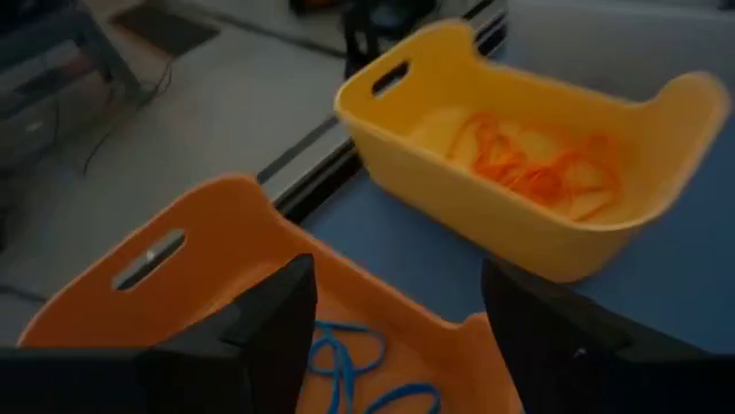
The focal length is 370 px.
Check whether the orange basket at <173, 276> lies right of the TCP. Write 1 for yes and 0 for no. 0
Give the depth of the orange basket at <173, 276> relative to the camera. Measure in mm. Digits only. 232
Using the camera on my hand, how far up or down is the orange basket at <173, 276> from where I point? Measure in mm. down by 63
